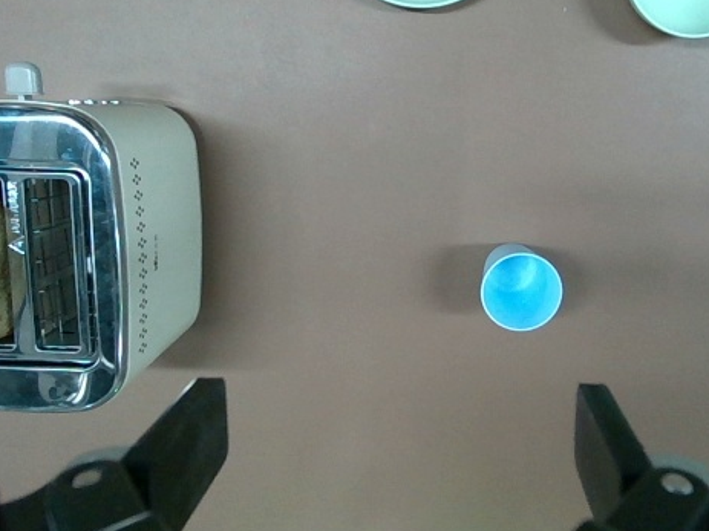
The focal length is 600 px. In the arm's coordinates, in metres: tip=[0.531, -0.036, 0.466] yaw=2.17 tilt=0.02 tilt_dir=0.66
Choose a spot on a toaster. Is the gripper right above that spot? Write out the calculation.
Toaster: pixel (95, 178)
Going straight down, the gripper lands at: (430, 202)
Gap right in the picture ≈ -0.250 m
Gap up in the picture ≈ 0.045 m
Picture right, in the arm's axes = (cos(yaw), sin(yaw)) = (cos(2.17), sin(2.17)) = (-0.564, 0.826)
Picture up, in the arm's axes = (-sin(yaw), cos(yaw)) = (-0.826, -0.564)
Move = gap right × picture right + gap up × picture up = -0.250 × (-0.564, 0.826) + 0.045 × (-0.826, -0.564) = (0.104, -0.232) m
Goal = tip + move = (0.531, -0.036) + (0.104, -0.232) = (0.635, -0.268) m
Distance to move = √(0.104² + (-0.232)²) = 0.254 m
Lined up (within 0.02 m)? 0.254 ≥ 0.02, so no
